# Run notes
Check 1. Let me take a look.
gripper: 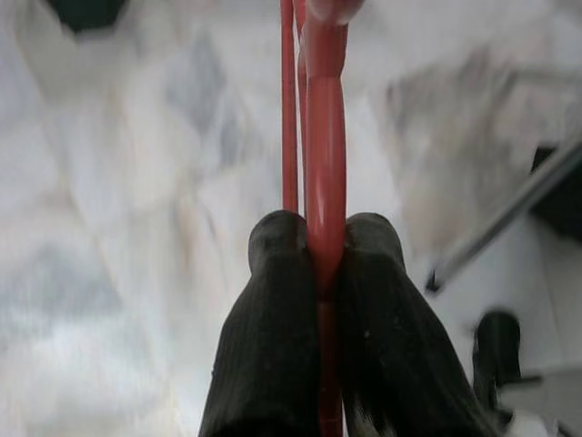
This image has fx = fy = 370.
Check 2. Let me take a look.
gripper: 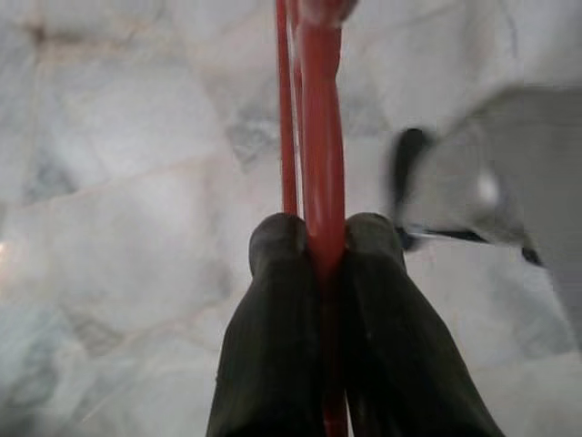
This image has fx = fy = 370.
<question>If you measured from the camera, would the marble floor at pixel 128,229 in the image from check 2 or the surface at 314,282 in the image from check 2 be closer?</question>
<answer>surface at 314,282 in the image from check 2</answer>
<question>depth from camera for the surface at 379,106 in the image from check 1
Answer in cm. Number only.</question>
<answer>64.8</answer>
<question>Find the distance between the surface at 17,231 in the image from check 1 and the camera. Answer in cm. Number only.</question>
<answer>64.2</answer>
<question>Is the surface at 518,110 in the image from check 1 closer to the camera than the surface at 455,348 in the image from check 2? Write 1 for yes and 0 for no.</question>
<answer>0</answer>
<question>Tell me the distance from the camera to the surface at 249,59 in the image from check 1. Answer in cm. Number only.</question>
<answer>66.3</answer>
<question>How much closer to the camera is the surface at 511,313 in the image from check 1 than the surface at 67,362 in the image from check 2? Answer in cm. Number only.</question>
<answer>9.7</answer>
